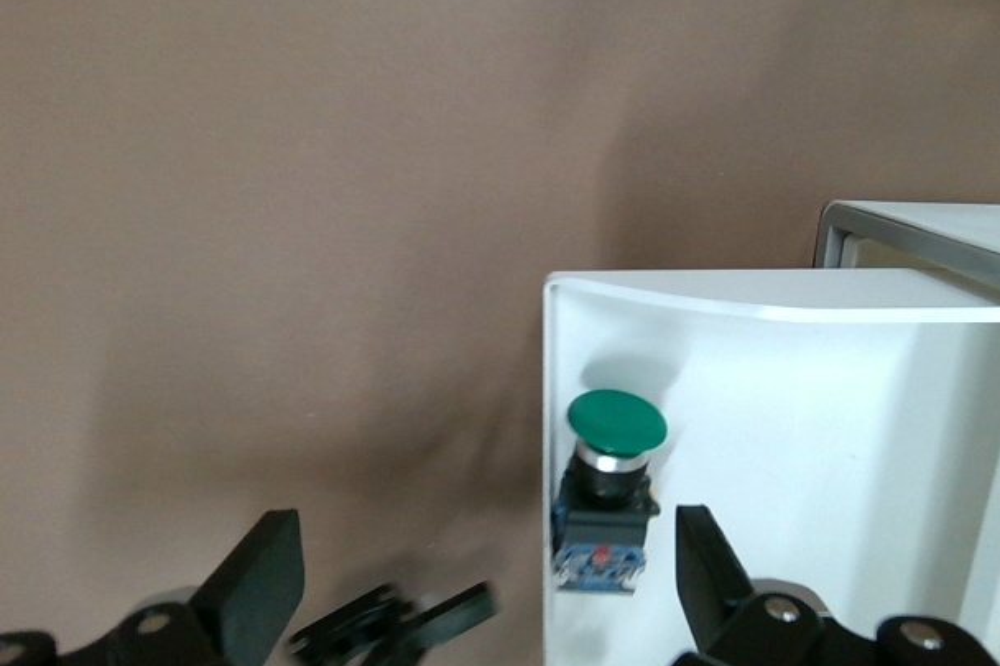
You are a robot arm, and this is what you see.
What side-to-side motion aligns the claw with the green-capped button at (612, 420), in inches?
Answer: right: 1.7
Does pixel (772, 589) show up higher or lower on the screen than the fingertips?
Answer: lower
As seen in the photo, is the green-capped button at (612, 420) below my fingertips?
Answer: no
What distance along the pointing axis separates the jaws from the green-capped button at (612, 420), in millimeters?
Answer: 74
